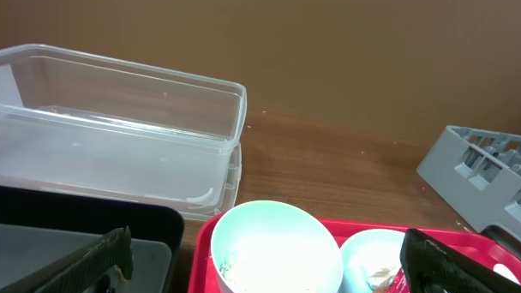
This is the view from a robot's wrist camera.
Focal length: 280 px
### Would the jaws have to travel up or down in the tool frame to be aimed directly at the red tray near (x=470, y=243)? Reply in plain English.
Move down.

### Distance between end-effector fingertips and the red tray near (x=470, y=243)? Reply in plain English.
Around 0.408 m, I'd say.

